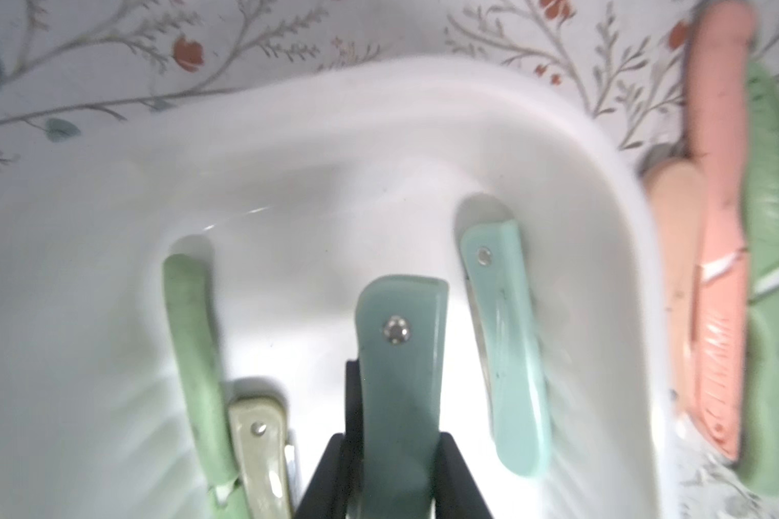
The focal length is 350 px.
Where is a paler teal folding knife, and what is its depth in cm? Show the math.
Location: (502, 346)
Opposite edges: (486, 222), (529, 477)
Size in the image = √((529 - 486)² + (477 - 222)²) = 259 px
Real size ≈ 10.2 cm
Distance = focal length × real size / size in the image = 350 × 10.2 / 259 = 13.8 cm
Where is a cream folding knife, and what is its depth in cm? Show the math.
Location: (262, 458)
Opposite edges: (242, 480), (288, 472)
Size in the image = √((288 - 242)² + (480 - 472)²) = 47 px
Real size ≈ 1.9 cm
Distance = focal length × real size / size in the image = 350 × 1.9 / 47 = 14.1 cm
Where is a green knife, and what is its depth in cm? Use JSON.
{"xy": [195, 353], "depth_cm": 13.2}
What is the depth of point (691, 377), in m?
0.143
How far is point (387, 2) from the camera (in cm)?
12.6
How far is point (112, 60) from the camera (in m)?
0.126
